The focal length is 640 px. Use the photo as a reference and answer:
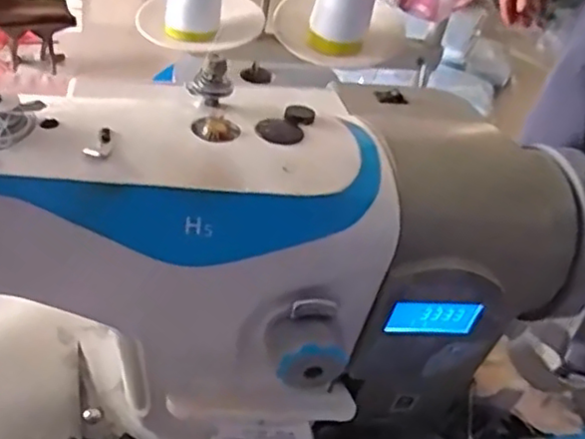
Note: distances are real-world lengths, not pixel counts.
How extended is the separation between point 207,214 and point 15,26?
225.0 centimetres

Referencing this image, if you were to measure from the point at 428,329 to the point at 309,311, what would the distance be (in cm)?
7.8

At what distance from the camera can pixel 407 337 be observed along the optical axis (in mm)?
413

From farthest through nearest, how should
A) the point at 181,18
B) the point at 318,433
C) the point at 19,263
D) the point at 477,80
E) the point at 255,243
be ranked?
1. the point at 477,80
2. the point at 181,18
3. the point at 318,433
4. the point at 19,263
5. the point at 255,243

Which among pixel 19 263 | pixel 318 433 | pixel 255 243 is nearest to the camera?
pixel 255 243

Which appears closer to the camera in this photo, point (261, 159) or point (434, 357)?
point (261, 159)

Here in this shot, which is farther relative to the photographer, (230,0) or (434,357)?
(230,0)

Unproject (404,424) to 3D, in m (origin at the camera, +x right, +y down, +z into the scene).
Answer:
(0.075, 0.144, 0.474)

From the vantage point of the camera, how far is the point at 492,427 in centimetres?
50.3

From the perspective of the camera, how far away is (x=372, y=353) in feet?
1.351

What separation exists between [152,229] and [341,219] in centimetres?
9.9

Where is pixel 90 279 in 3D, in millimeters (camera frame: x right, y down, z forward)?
(-134, 40, 407)

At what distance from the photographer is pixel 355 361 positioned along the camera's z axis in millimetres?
418

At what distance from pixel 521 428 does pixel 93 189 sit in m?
0.381

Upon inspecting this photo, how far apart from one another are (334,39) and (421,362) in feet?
1.083

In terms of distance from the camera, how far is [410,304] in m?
0.391

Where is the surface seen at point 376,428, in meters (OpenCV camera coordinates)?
(0.056, 0.146, 0.467)

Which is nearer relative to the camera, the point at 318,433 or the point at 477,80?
the point at 318,433

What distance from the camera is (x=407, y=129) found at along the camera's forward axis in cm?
41.0

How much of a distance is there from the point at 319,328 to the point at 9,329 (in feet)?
0.913

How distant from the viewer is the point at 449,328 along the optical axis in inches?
16.07

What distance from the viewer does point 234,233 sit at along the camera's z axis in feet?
1.092

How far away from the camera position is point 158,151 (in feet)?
1.092
